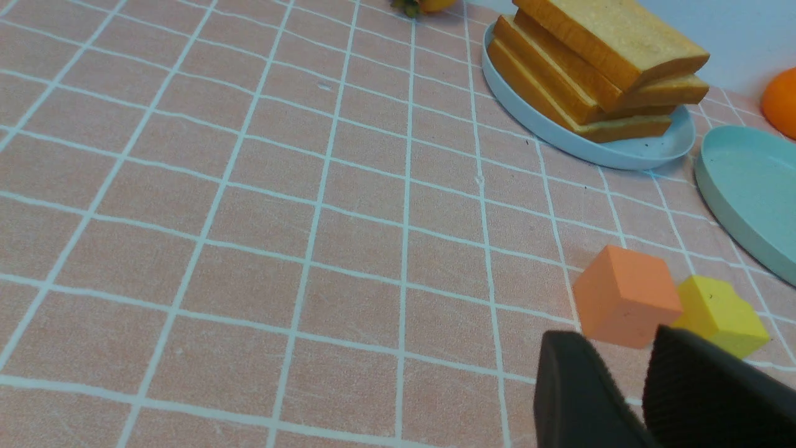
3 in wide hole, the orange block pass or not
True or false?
True

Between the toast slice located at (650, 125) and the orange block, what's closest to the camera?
orange block

